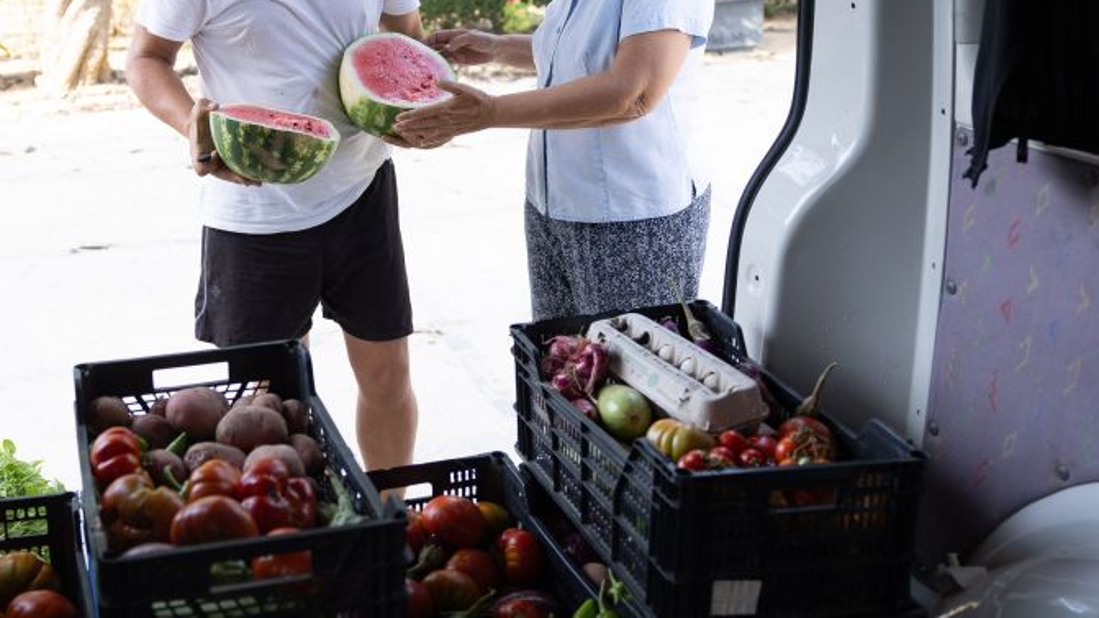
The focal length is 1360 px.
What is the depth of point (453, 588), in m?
2.427
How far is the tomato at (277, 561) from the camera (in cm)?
193.2
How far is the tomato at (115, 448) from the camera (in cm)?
225.0
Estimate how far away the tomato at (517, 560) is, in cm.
254.3
